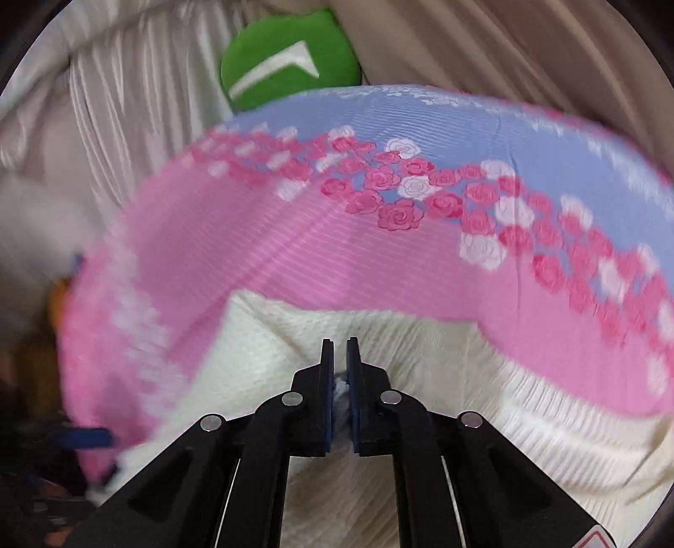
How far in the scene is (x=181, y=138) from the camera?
487 mm

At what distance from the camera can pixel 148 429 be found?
151 mm

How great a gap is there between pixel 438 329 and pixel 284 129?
1.253ft

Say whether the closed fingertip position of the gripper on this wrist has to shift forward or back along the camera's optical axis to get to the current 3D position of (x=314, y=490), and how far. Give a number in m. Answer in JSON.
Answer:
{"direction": "back", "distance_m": 0.030}

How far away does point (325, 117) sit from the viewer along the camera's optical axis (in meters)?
0.333

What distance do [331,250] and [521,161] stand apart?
222 millimetres

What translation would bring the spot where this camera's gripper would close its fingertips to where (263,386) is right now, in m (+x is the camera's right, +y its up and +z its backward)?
(-0.043, -0.021, -0.005)

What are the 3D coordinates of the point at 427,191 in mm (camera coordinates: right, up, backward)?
(79, 81, -211)

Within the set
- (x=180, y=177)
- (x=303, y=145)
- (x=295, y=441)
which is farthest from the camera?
(x=180, y=177)

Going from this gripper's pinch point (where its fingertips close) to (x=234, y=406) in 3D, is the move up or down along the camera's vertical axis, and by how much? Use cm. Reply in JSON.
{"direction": "down", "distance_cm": 3.5}

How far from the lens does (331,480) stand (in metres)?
0.101

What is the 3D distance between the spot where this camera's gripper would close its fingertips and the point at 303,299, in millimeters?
63

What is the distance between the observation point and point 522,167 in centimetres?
19.7

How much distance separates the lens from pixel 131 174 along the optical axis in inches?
16.76

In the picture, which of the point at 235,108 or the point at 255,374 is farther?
the point at 235,108

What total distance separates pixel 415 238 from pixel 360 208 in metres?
0.057

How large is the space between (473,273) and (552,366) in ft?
0.272

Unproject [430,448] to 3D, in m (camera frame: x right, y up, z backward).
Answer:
(0.024, -0.043, -0.055)

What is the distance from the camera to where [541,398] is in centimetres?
10.1

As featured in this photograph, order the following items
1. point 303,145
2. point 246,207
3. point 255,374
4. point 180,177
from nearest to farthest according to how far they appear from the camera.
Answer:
point 255,374, point 246,207, point 303,145, point 180,177

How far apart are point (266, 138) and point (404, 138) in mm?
228

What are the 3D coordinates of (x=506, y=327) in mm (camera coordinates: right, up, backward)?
(103, -27, -134)

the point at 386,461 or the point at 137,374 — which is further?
the point at 137,374

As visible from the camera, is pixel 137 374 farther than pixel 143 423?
Yes

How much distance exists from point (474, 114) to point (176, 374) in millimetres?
426

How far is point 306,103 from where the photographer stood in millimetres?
390

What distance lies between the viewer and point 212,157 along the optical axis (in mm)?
403
